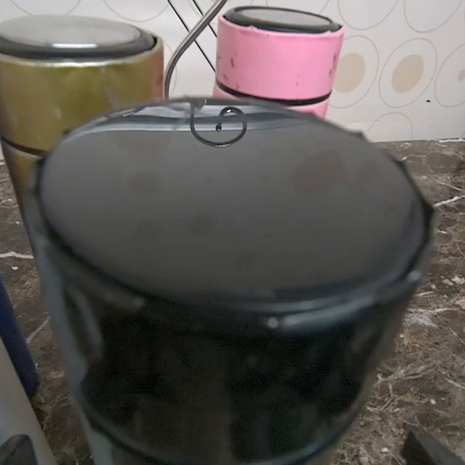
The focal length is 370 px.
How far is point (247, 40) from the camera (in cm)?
16.8
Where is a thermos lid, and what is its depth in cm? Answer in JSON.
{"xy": [276, 19], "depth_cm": 17.3}
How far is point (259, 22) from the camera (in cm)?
16.7
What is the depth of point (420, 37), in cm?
58.8
